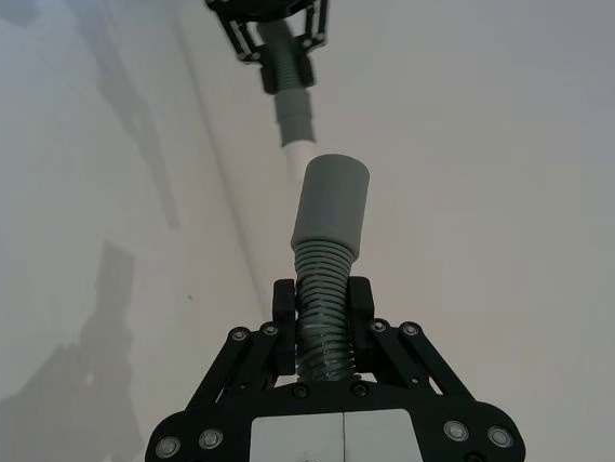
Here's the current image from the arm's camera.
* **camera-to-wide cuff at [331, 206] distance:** 174 mm
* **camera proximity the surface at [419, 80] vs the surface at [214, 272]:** the surface at [214, 272]
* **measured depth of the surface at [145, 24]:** 499 mm
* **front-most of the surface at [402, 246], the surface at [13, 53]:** the surface at [13, 53]
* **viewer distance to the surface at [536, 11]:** 536 mm
